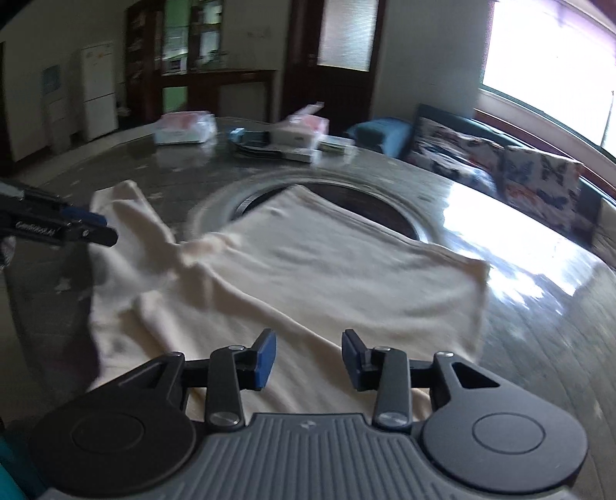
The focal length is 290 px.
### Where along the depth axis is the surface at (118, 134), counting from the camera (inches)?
115.9 inches

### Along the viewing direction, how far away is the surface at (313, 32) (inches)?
77.3 inches

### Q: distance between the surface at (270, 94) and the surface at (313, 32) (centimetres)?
74.4 centimetres

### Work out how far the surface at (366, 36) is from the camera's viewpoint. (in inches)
73.2 inches

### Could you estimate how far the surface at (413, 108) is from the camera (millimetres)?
1765 millimetres

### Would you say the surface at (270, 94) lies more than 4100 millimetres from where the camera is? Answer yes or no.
No

